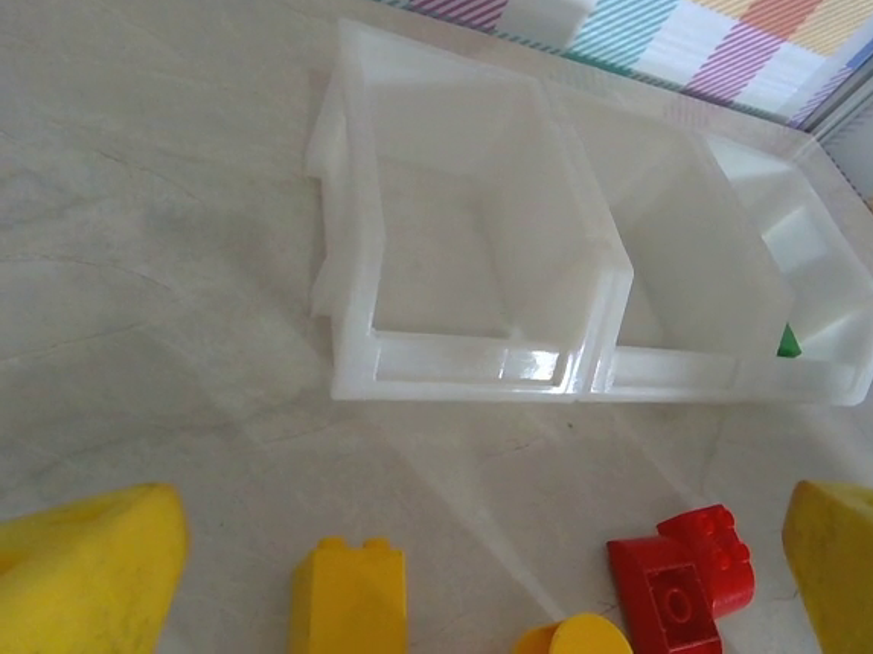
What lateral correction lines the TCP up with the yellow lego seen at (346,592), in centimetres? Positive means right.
-4.3
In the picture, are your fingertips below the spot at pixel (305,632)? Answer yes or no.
No.
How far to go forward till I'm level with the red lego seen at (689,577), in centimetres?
11.5
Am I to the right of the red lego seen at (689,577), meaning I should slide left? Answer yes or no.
No.
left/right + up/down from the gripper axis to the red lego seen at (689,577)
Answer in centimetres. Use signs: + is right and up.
9.4, -16.0
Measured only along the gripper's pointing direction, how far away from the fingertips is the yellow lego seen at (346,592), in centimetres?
6.2
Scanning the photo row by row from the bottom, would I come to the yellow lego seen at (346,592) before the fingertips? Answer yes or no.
Yes.
